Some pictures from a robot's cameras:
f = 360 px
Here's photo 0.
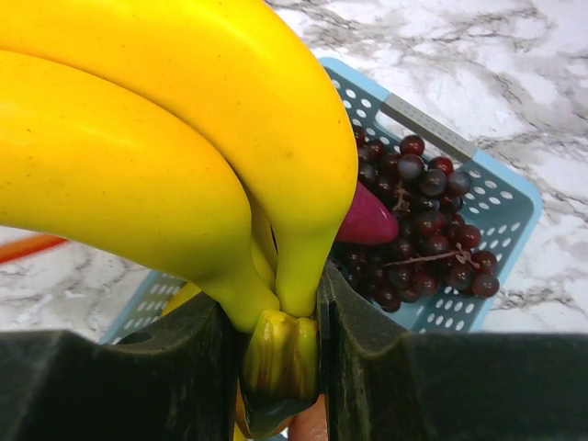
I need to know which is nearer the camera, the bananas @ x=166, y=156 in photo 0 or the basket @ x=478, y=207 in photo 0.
bananas

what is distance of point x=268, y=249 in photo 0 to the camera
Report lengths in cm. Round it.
11

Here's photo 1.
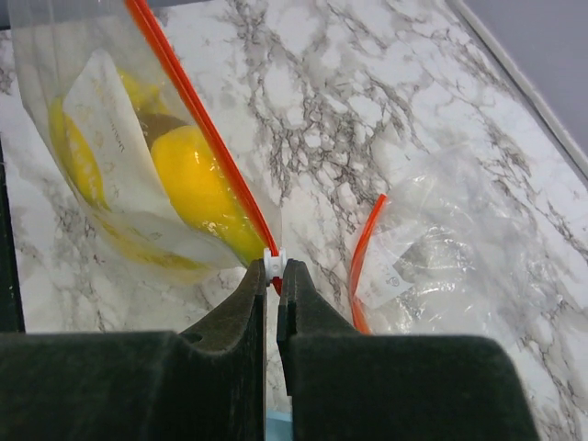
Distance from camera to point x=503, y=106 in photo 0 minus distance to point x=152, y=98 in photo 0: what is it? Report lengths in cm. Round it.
29

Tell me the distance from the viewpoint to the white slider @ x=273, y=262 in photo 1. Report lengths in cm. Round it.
14

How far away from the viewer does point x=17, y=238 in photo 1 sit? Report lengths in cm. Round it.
38

